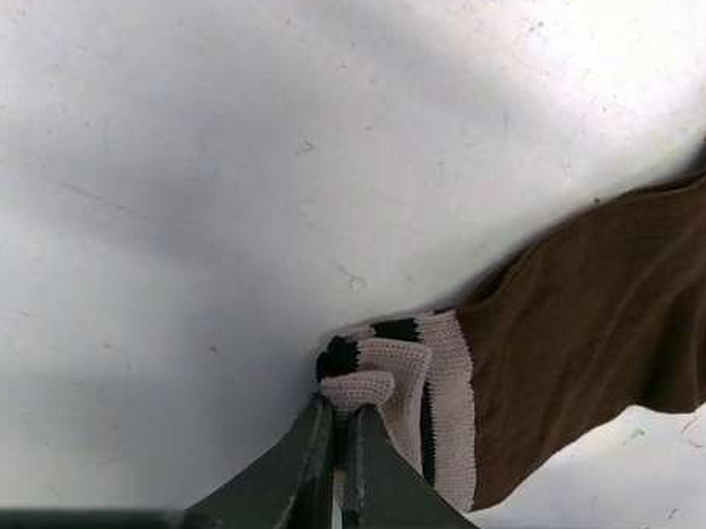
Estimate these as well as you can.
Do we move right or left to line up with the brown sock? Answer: right
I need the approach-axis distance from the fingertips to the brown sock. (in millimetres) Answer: 48 millimeters
